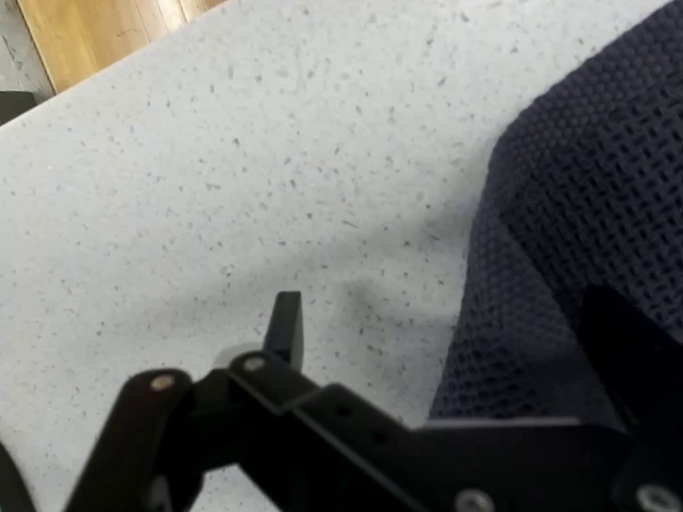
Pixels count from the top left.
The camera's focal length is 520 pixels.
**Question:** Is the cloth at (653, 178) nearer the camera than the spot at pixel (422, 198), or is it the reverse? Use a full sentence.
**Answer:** Looking at the cloth at (653, 178) and the spot at pixel (422, 198), the camera sits closer to the cloth at (653, 178).

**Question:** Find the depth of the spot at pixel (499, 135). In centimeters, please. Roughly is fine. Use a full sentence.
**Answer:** The distance from the camera to the spot at pixel (499, 135) is 16 centimeters.

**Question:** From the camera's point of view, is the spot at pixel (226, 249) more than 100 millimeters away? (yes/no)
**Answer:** yes

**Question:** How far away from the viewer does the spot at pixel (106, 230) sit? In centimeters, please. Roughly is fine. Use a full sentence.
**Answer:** The distance between the lens and the spot at pixel (106, 230) is 24 centimeters.

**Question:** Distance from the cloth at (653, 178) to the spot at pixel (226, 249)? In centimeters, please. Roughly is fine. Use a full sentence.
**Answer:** The distance from the spot at pixel (226, 249) to the cloth at (653, 178) is 16 centimeters.

